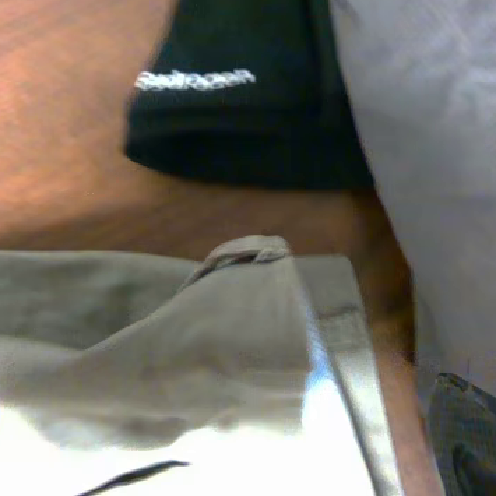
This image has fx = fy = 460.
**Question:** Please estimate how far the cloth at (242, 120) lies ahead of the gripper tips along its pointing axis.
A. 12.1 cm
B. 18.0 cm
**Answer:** A. 12.1 cm

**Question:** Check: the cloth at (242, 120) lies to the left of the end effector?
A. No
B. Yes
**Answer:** A. No

